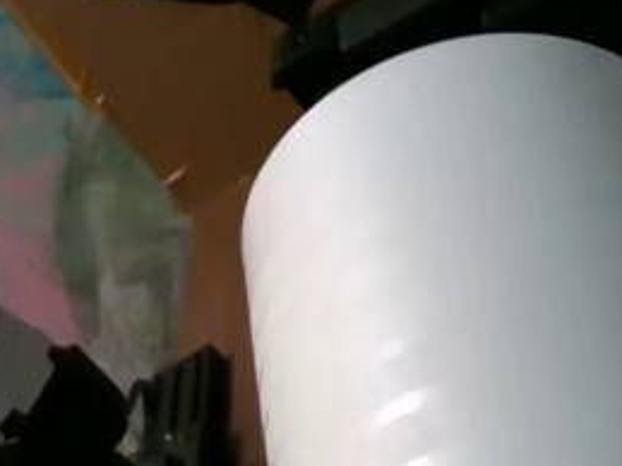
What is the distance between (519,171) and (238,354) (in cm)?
61.6

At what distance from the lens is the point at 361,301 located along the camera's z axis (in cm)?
8.8

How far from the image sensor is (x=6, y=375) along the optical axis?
0.43 metres

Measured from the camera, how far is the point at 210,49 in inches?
38.20

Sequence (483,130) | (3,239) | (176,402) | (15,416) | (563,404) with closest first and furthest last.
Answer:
(563,404)
(483,130)
(15,416)
(176,402)
(3,239)

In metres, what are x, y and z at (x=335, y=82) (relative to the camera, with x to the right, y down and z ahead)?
(0.006, -0.032, 0.176)

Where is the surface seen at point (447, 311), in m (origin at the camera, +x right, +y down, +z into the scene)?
(0.014, 0.008, 0.081)

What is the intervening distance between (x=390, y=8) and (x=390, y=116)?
0.08 m

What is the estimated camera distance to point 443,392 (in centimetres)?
7.7

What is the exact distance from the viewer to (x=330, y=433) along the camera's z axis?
8.4 cm

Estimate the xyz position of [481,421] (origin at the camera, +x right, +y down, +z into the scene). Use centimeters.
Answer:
(1.7, 1.8, 7.3)

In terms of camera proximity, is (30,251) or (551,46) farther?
(30,251)

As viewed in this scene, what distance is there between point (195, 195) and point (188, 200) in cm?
1.3

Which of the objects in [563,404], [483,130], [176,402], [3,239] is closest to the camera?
[563,404]

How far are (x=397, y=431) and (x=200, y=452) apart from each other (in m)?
0.52

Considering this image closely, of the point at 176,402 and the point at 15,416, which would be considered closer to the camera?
the point at 15,416

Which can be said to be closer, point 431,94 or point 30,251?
point 431,94

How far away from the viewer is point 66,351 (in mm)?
473

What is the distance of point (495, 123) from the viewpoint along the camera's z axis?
9.2cm

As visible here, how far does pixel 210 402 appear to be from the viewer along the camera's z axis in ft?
2.05

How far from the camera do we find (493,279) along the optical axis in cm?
8.1
